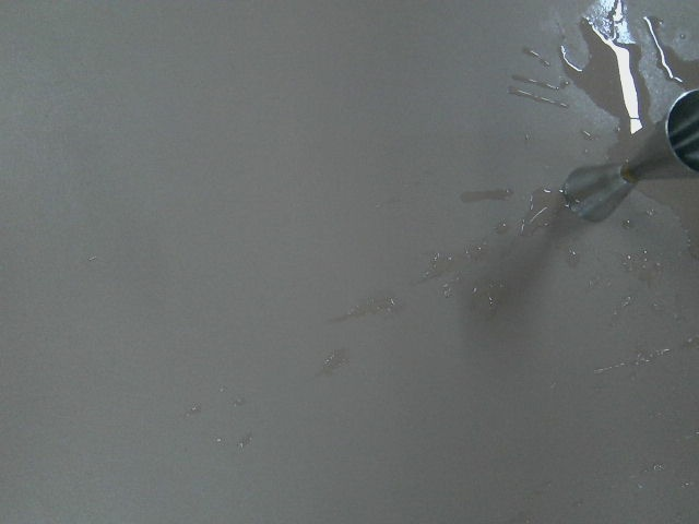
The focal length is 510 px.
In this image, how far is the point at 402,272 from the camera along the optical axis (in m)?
0.355

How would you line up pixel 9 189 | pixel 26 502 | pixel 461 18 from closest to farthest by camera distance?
1. pixel 26 502
2. pixel 9 189
3. pixel 461 18

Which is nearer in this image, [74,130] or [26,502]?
[26,502]

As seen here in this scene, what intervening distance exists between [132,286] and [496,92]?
0.294 metres

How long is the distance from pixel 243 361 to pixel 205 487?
0.274 ft

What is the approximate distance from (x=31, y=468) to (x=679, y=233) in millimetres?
473

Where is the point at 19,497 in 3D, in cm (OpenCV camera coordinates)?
(-21.4, 15.0, 32.6)

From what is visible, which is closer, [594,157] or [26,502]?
[26,502]

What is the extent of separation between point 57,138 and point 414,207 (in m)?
0.257

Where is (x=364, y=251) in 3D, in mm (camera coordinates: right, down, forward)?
(10, -9, 355)

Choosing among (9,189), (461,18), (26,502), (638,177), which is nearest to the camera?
(638,177)

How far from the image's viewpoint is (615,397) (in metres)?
0.349

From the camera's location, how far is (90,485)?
328 millimetres

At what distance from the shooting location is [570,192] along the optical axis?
36.7cm

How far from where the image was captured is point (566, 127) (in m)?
0.373

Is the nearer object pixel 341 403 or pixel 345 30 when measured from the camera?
pixel 341 403

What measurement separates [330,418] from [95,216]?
213 millimetres

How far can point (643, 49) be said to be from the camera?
0.383 m

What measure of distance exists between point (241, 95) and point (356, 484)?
281mm

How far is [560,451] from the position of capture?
34.3cm

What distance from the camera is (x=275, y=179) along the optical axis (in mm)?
359

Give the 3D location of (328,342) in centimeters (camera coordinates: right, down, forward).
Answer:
(-1.5, 5.3, 34.6)

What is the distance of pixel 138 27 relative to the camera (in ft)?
1.212
